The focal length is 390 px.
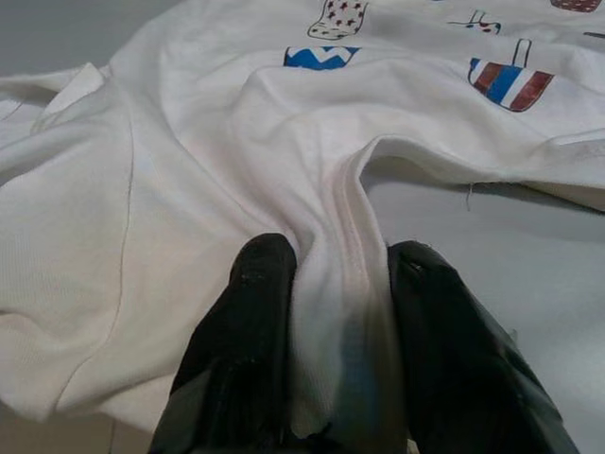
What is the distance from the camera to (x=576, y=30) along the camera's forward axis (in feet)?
0.701

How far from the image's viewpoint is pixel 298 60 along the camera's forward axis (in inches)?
6.27

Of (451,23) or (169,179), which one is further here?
(451,23)

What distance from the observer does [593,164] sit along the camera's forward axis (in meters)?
0.116

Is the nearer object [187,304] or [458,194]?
[187,304]

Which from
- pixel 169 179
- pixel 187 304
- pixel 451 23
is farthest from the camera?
pixel 451 23

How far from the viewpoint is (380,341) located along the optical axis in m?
0.079

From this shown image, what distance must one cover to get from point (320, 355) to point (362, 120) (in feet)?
0.282

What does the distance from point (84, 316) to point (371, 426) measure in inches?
3.04

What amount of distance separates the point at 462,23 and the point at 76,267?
0.239 m

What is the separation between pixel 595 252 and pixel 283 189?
86 mm

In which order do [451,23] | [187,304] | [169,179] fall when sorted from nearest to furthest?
[187,304]
[169,179]
[451,23]

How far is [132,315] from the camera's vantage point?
3.84 inches

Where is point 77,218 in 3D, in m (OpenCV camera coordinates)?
(-0.067, -0.003, 0.112)

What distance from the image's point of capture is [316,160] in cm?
12.1

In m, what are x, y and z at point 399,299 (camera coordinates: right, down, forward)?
(0.019, 0.014, 0.076)

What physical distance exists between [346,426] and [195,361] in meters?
0.031

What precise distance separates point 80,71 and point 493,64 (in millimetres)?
171

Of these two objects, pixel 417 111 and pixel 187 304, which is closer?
pixel 187 304

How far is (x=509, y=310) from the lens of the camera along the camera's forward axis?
9.3 centimetres

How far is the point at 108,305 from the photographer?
0.101 meters

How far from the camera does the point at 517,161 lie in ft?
0.404

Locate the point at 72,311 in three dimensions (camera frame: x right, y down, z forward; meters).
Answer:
(-0.060, 0.022, 0.100)
